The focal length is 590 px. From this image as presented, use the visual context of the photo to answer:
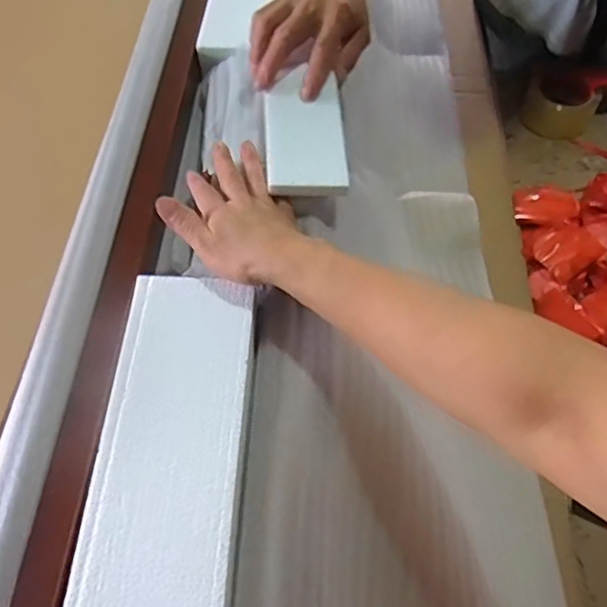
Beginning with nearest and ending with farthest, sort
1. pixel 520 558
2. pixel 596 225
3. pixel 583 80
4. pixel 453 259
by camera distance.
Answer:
pixel 520 558
pixel 453 259
pixel 596 225
pixel 583 80

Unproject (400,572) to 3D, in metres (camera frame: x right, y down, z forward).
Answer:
(0.069, 0.191, 0.417)

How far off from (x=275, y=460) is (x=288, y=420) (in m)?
0.03

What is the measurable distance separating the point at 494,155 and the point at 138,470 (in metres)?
0.64

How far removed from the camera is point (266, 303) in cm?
49.2

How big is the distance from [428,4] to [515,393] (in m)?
0.79

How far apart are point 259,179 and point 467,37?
1.856 ft

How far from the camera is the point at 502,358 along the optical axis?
0.32 m

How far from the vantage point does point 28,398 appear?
0.43m

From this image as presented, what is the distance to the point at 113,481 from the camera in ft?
1.25

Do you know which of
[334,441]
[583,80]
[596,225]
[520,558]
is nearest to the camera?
[334,441]

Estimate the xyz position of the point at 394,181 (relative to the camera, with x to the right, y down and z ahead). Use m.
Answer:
(0.117, -0.158, 0.756)

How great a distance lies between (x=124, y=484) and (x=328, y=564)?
144mm

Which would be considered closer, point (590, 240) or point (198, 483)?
point (198, 483)

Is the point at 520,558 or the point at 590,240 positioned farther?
the point at 590,240

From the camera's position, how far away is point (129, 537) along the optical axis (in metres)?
0.36

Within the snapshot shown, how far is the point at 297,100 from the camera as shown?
542 mm

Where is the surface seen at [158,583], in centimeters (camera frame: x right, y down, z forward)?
(-8.7, 16.8, 35.1)

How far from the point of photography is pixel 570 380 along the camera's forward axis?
29.6cm

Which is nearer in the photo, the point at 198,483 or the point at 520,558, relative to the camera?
the point at 198,483

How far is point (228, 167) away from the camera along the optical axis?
0.51 m

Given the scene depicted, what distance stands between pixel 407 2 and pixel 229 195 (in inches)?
23.26

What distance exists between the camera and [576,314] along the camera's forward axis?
2.237ft
